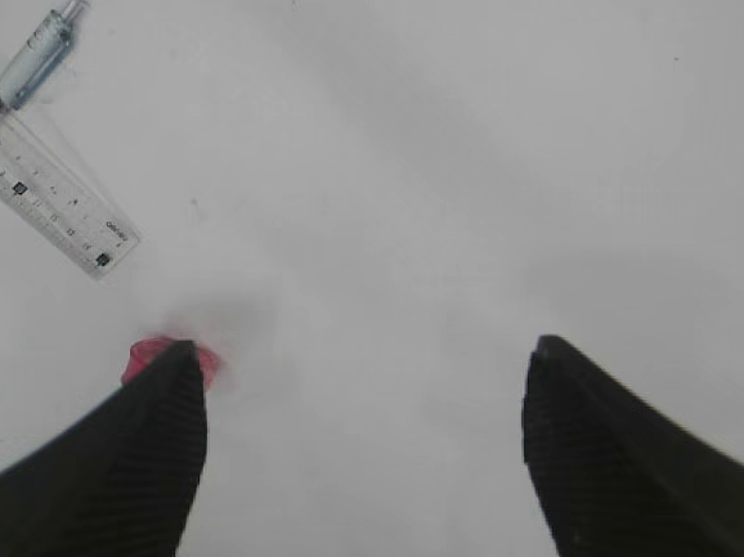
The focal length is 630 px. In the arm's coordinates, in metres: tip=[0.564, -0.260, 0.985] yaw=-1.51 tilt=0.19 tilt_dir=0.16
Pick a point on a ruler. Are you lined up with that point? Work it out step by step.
Ruler: pixel (10, 164)
Going straight down, the gripper lands at: (360, 183)
Error right in the picture ≈ -0.167 m
Error up in the picture ≈ 0.009 m
Picture right, in the arm's axes = (cos(yaw), sin(yaw)) = (cos(-1.51), sin(-1.51)) = (0.061, -0.998)
Picture up, in the arm's axes = (-sin(yaw), cos(yaw)) = (0.998, 0.061)
Move = error right × picture right + error up × picture up = -0.167 × (0.061, -0.998) + 0.009 × (0.998, 0.061) = (-0.001, 0.167) m
Goal = tip + move = (0.564, -0.260) + (-0.001, 0.167) = (0.563, -0.093) m
Length of the move = √((-0.001)² + 0.167²) = 0.167 m
Lined up (within 0.02 m)? 0.167 ≥ 0.02, so no
